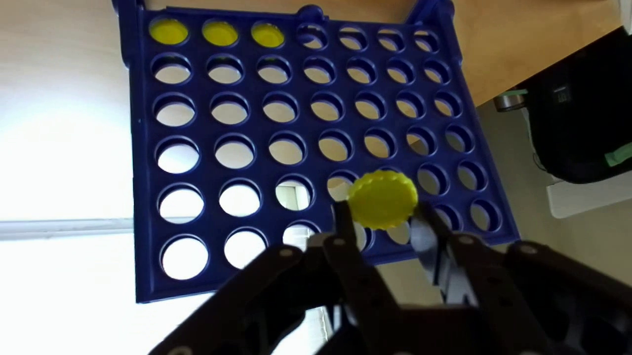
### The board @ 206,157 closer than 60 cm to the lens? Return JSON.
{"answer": true}

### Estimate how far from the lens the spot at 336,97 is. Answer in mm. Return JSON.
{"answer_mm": 273}

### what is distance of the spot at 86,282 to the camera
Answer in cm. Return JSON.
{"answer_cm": 58.1}

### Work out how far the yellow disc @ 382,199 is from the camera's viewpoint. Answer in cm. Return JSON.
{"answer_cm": 16.3}

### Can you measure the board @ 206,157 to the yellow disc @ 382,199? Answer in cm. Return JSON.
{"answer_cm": 12.3}

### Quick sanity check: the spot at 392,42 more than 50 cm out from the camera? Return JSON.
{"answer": false}

